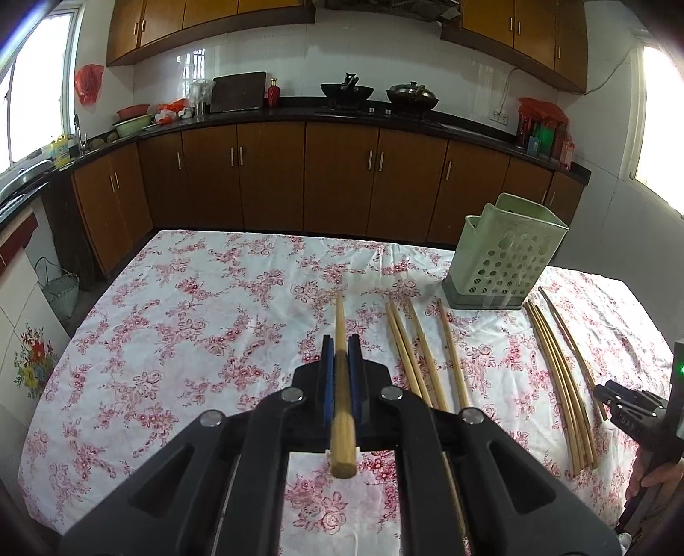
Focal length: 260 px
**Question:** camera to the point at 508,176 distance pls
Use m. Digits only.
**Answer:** 1.245

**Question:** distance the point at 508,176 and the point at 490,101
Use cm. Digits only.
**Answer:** 75.6

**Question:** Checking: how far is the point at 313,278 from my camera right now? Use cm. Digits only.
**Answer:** 33.5

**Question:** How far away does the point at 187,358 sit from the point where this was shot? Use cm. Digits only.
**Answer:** 22.2

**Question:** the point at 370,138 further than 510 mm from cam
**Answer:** Yes

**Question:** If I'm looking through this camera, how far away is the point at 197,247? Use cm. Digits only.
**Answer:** 37.1

